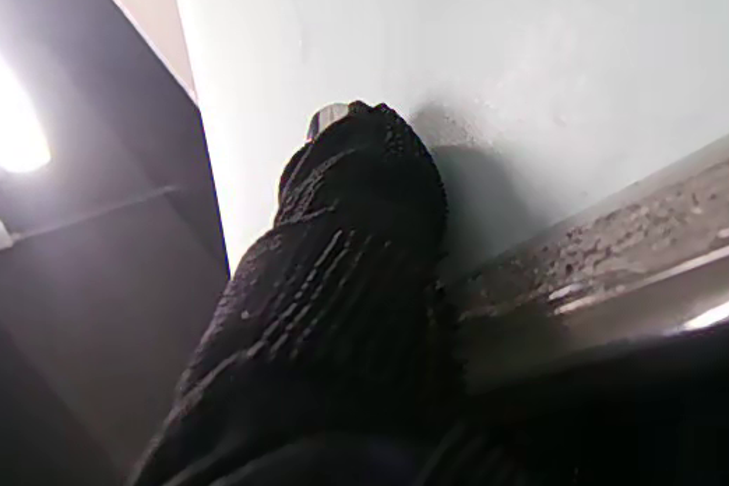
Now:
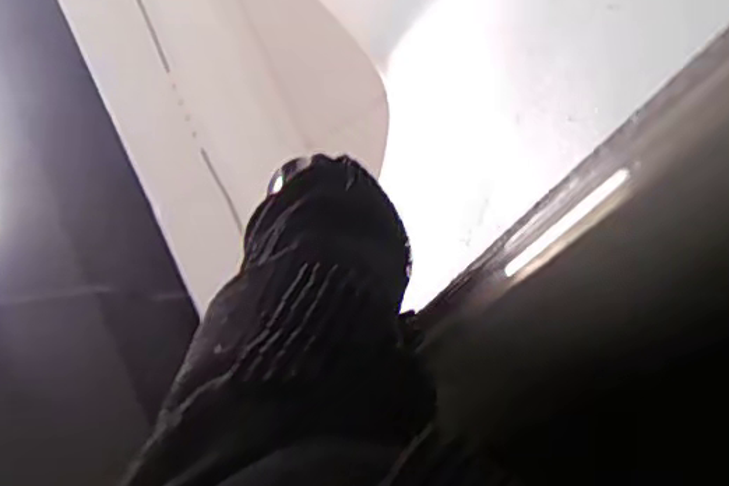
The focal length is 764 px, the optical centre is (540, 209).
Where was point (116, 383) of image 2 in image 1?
[206, 274]
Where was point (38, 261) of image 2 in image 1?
[103, 175]
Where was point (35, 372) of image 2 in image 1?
[131, 276]
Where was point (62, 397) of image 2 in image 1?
[161, 294]
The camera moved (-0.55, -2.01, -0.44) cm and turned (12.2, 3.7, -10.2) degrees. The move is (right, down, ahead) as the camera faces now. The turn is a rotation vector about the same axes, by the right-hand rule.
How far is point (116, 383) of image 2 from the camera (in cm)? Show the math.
Match in image 1: (206, 274)
Lens distortion: small
Corrected for the turn = (206, 274) rotated by (-12.2, -3.7, 10.2) degrees = (111, 377)
Shift in y = 377 - 383 = -6 px, too small to triangulate
Depth by eye ≈ 198.7 cm
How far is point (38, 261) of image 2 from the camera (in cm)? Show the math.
Match in image 1: (103, 175)
Lens distortion: small
Corrected for the turn = (103, 175) rotated by (-12.2, -3.7, 10.2) degrees = (33, 255)
Shift in y = 255 - 261 = -6 px, too small to triangulate
Depth by eye ≈ 201.5 cm
